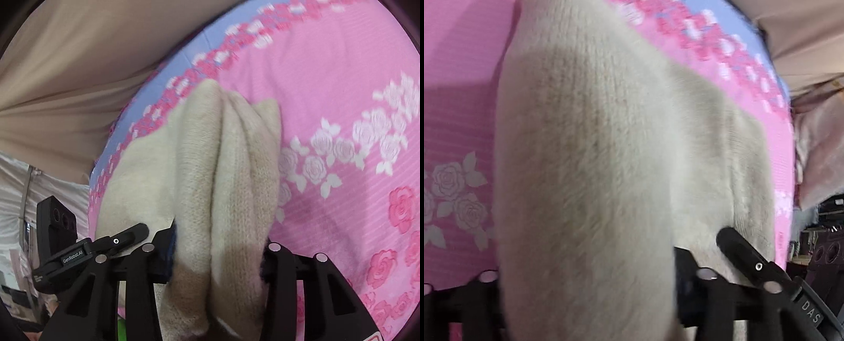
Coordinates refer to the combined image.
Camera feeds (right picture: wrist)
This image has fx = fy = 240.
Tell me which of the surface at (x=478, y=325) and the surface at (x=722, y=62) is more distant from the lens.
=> the surface at (x=722, y=62)
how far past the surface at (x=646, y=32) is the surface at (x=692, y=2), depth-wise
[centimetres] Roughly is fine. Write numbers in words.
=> nine centimetres
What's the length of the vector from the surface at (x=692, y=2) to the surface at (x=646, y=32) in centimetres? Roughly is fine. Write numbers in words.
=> seventeen centimetres
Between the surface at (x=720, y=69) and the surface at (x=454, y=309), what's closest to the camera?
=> the surface at (x=454, y=309)
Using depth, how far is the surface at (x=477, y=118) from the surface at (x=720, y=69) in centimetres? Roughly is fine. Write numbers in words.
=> thirty-three centimetres
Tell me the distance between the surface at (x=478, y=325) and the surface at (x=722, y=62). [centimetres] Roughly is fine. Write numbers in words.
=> forty-one centimetres
